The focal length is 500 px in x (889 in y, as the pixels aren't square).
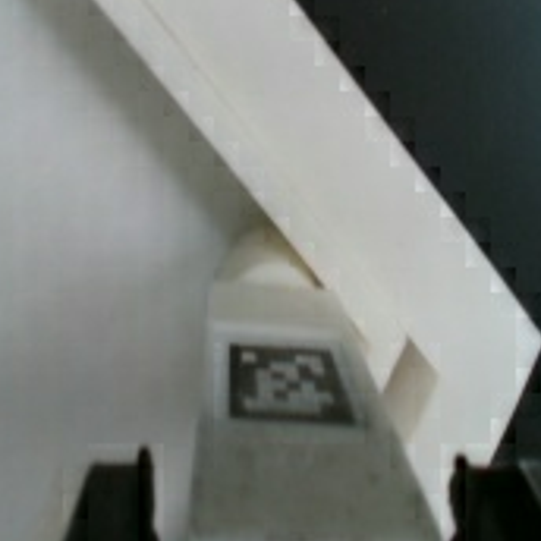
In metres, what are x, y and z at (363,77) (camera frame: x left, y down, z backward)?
(-0.027, -0.032, -0.146)

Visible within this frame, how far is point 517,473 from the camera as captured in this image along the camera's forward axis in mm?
79

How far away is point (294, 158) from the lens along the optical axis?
0.12 meters

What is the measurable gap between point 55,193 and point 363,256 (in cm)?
8.9

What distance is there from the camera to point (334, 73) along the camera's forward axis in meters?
0.12

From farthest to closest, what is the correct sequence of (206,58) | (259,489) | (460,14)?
1. (460,14)
2. (206,58)
3. (259,489)

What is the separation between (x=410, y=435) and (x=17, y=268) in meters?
0.12

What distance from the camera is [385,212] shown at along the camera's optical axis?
0.12m

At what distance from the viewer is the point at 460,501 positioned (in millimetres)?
81

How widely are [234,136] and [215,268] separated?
0.121ft

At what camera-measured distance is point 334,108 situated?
11.9cm

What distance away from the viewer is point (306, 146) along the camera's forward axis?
12.0cm

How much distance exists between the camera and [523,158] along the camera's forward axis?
151 millimetres

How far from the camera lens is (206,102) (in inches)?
4.60

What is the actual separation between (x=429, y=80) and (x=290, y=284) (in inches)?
2.24

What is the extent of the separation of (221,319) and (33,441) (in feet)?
0.27

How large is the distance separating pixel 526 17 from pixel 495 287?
5.1 centimetres

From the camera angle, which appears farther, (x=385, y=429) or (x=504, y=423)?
(x=504, y=423)

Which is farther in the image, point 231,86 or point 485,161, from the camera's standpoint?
point 485,161

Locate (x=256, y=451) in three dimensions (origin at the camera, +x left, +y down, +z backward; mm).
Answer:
(2, 15, -74)

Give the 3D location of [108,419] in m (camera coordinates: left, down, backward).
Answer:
(0.050, 0.026, -0.155)

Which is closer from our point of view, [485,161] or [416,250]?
[416,250]

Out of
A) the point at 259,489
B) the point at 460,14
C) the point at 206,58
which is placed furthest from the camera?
the point at 460,14
